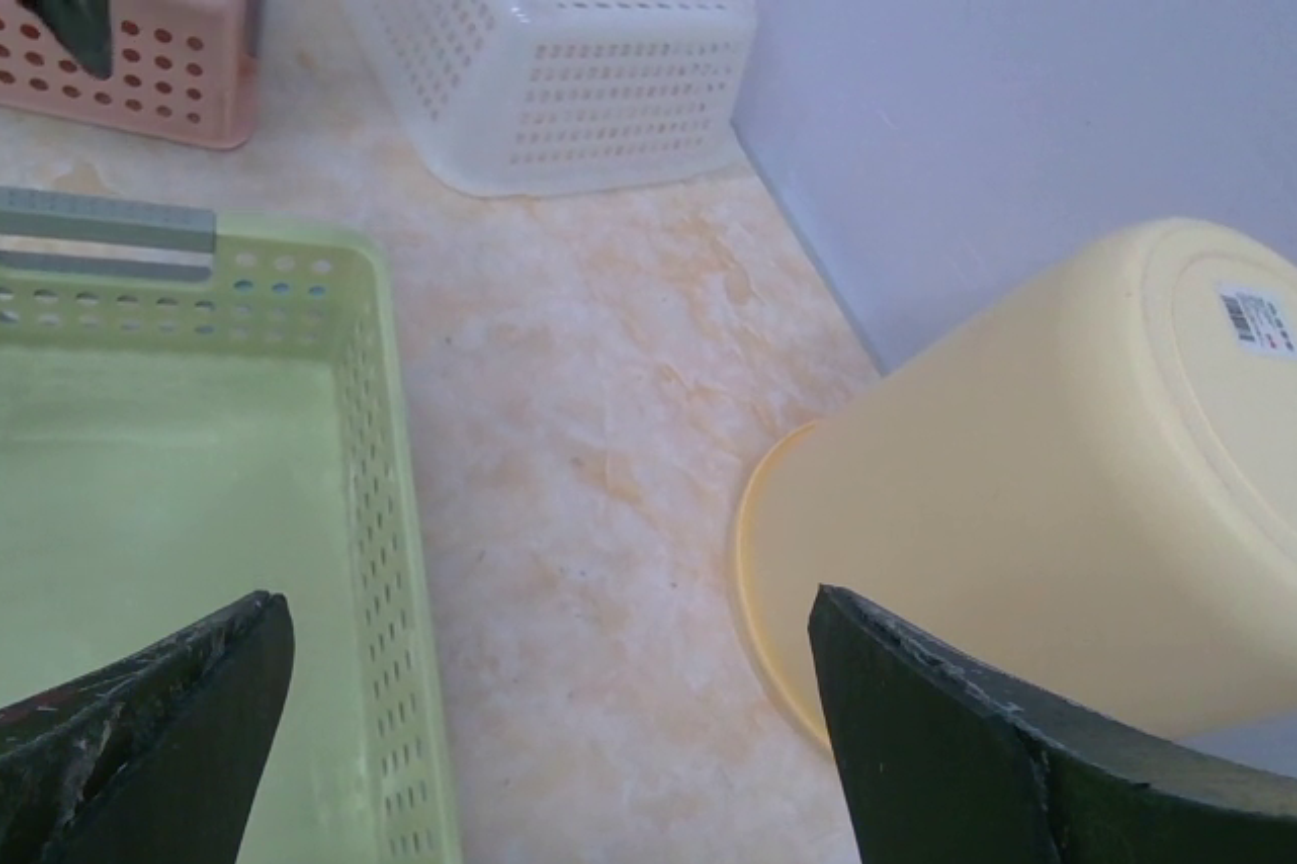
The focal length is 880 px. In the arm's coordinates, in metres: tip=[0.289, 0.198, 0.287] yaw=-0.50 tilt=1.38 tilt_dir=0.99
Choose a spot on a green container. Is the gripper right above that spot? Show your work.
Green container: pixel (63, 425)
Going straight down, the gripper lands at: (304, 815)
Gap right in the picture ~ -0.128 m
Gap up in the picture ~ 0.159 m
Picture right, in the arm's axes = (cos(yaw), sin(yaw)) = (cos(-0.50), sin(-0.50)) = (0.878, -0.479)
Picture up, in the arm's axes = (-sin(yaw), cos(yaw)) = (0.479, 0.878)
Move = gap right * picture right + gap up * picture up = -0.128 * (0.878, -0.479) + 0.159 * (0.479, 0.878) = (-0.036, 0.201) m
Goal = tip + move = (0.289, 0.198) + (-0.036, 0.201) = (0.253, 0.399) m
Distance to move = sqrt((-0.036)**2 + 0.201**2) = 0.204 m
Lined up (within 0.02 m)? 0.204 >= 0.02, so no
